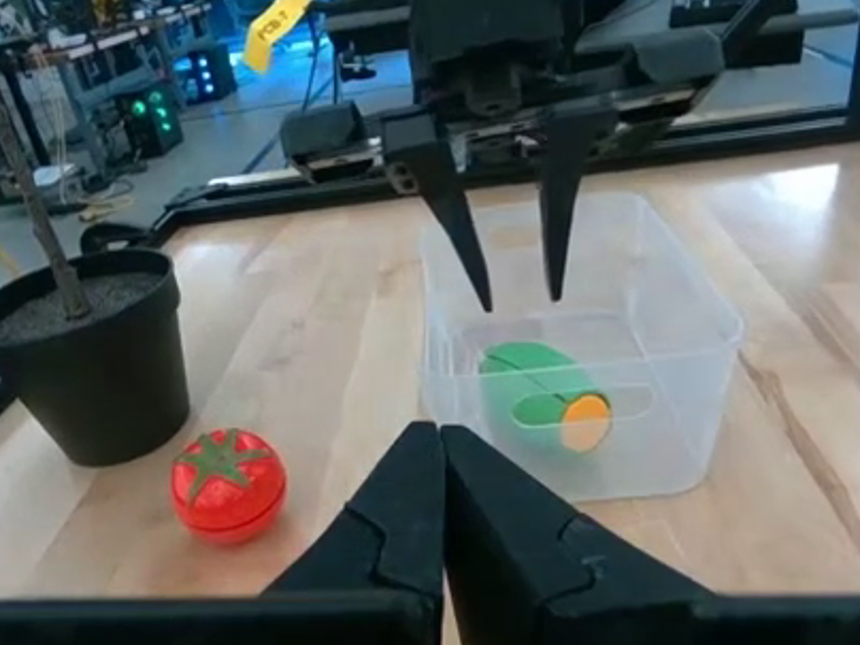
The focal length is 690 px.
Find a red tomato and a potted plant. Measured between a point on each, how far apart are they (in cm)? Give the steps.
Red tomato: pixel (224, 480), depth ≈ 31.9 cm
Potted plant: pixel (88, 356), depth ≈ 36.1 cm
Offset across the image ≈ 9.9 cm
Depth offset = 36.1 - 31.9 = 4.2 cm
Distance = sqrt(offset across the image^2 + depth offset^2) = sqrt(9.9^2 + 4.2^2) = 10.8 cm
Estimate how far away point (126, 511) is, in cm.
37.2
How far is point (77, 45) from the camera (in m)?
4.08
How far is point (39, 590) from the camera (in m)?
0.33
